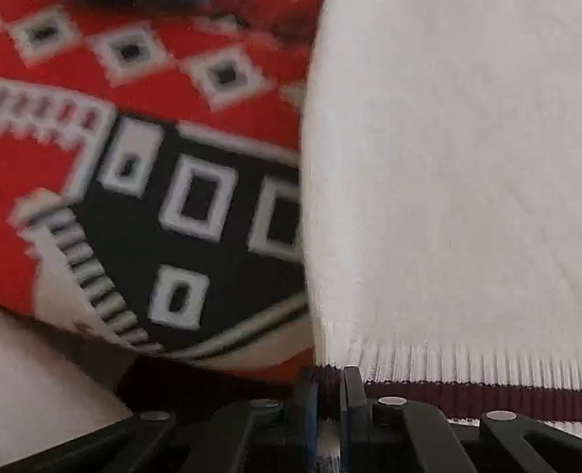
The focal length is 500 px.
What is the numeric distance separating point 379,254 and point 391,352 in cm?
3.7

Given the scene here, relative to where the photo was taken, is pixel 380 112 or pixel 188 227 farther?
pixel 380 112

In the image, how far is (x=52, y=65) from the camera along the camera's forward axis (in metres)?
0.188

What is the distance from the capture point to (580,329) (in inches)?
7.73

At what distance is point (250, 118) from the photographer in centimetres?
19.9

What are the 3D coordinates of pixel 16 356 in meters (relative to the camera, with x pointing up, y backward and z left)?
(-0.040, -0.155, 0.098)

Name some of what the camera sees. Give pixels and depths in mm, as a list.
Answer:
- white knit sweater (533, 170): 222 mm

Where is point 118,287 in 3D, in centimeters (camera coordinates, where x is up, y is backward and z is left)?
(-1.7, -16.6, 6.0)

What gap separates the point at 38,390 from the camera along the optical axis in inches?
6.01

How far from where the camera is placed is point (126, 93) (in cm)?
19.1

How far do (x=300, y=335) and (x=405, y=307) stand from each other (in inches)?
1.56

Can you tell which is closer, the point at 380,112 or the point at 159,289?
the point at 159,289

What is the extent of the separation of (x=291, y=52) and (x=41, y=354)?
6.33 inches

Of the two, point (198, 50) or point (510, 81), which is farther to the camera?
point (510, 81)

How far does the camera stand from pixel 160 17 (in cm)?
20.7

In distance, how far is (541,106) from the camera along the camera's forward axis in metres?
0.239

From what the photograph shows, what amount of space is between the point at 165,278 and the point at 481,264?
0.405 ft

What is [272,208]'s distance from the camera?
18.8 cm
